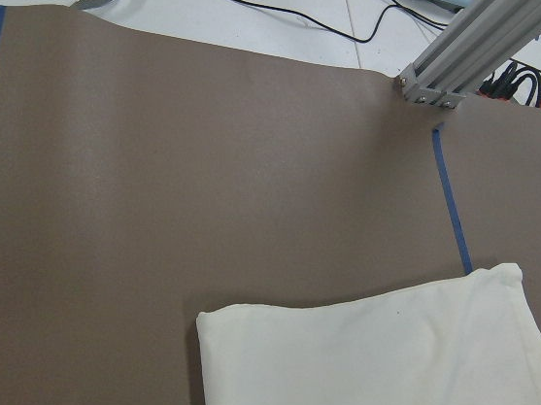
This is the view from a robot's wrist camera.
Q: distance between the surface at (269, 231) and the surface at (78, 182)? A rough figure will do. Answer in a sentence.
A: A straight line from the surface at (269, 231) to the surface at (78, 182) would be 143 mm long.
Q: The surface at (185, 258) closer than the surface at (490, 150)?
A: Yes
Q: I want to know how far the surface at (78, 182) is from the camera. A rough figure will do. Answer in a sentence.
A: The depth at the surface at (78, 182) is 314 mm.
